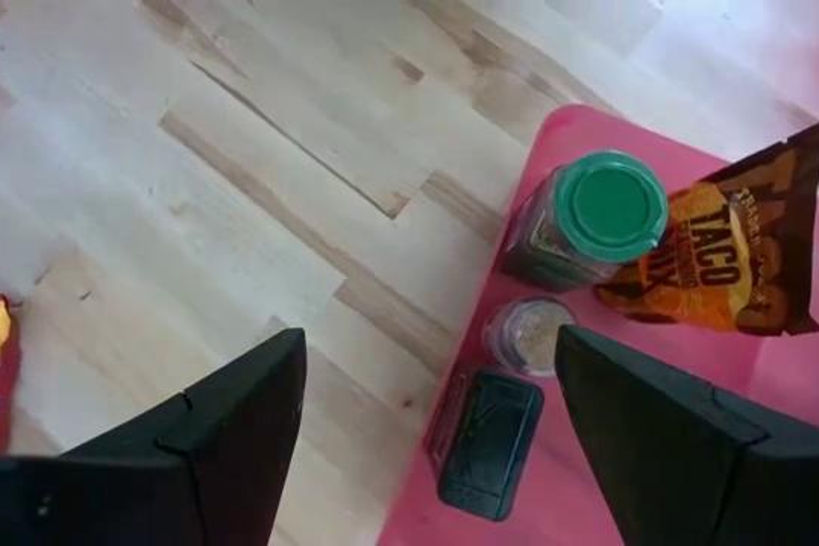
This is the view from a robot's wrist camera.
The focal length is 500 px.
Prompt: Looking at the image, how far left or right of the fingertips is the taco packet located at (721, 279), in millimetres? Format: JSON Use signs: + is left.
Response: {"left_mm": -131}

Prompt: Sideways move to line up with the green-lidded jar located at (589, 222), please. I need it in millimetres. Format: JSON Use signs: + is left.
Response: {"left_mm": -62}

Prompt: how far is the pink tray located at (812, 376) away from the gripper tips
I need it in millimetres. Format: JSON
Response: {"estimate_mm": 294}

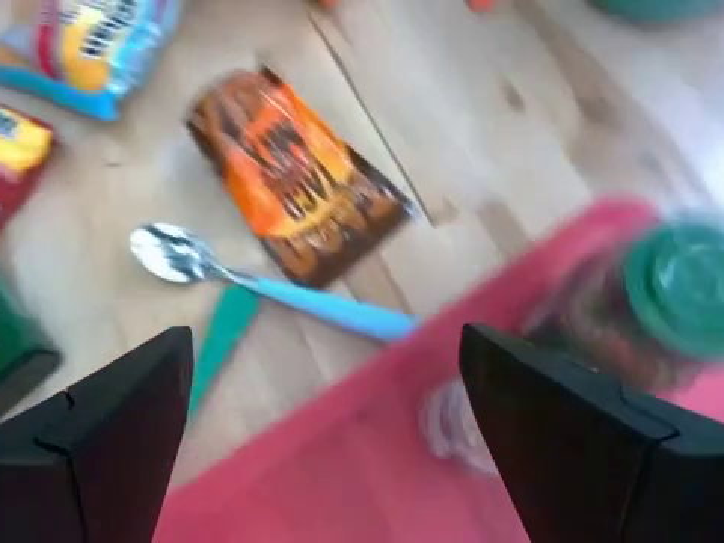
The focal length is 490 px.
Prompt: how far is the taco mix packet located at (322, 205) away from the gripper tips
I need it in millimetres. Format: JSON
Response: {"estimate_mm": 169}

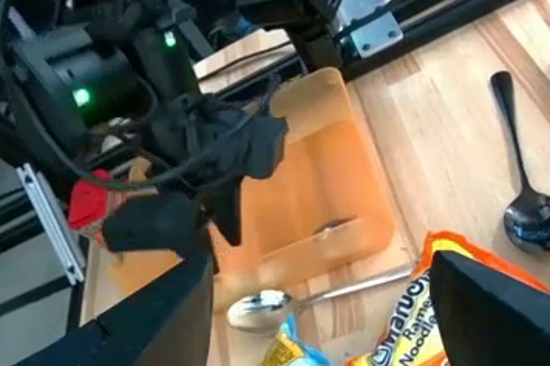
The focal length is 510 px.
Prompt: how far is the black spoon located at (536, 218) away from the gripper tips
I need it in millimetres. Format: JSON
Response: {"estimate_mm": 314}

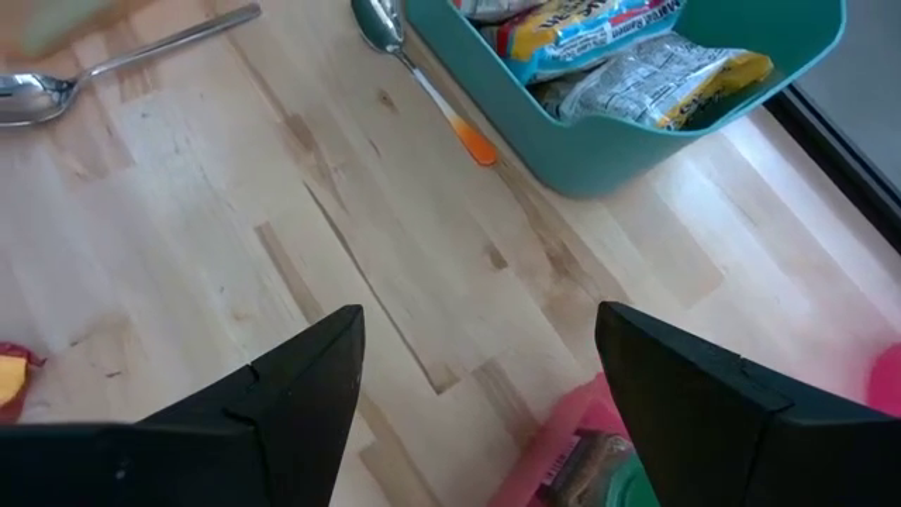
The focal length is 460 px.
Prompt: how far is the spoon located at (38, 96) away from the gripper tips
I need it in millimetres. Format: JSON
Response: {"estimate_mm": 363}

